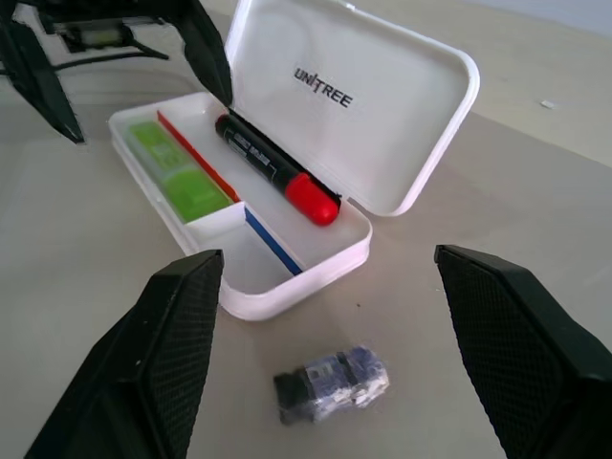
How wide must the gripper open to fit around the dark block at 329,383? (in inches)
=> 0.8 inches
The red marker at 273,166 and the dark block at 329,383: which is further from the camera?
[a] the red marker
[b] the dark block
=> [a]
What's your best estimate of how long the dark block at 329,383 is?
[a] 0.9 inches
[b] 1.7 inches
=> [b]
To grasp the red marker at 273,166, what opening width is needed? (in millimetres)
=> 17 millimetres
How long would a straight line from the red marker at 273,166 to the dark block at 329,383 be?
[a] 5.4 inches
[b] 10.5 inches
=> [a]
